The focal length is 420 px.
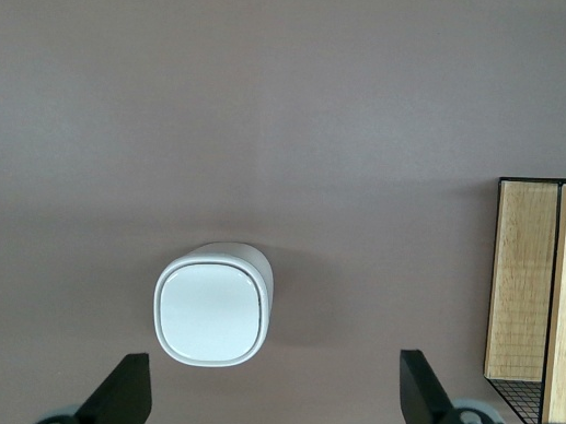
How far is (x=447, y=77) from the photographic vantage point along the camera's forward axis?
58.3 centimetres

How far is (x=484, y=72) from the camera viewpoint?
22.78 inches

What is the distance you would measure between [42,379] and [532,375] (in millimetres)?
732

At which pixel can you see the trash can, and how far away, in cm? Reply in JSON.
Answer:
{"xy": [214, 304], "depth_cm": 49.4}

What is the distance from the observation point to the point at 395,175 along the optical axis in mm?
601

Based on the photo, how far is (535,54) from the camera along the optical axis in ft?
1.874

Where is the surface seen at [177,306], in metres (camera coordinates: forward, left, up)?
(0.498, 0.121, -0.110)

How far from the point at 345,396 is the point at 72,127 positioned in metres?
0.570

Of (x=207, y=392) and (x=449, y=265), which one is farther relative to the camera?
(x=207, y=392)

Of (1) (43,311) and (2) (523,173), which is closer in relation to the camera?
(2) (523,173)

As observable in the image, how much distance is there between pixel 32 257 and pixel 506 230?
0.694 metres

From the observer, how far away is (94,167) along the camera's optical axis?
63.2 cm

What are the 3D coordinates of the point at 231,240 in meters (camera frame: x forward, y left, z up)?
(0.629, 0.075, -0.043)

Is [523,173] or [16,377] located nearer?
[523,173]

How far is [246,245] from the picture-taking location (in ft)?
2.020

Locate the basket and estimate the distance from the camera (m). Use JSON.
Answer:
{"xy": [564, 313], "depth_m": 0.417}

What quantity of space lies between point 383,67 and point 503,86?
0.567 ft

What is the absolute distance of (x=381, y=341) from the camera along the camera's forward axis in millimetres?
626

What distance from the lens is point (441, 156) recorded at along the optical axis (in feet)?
1.949
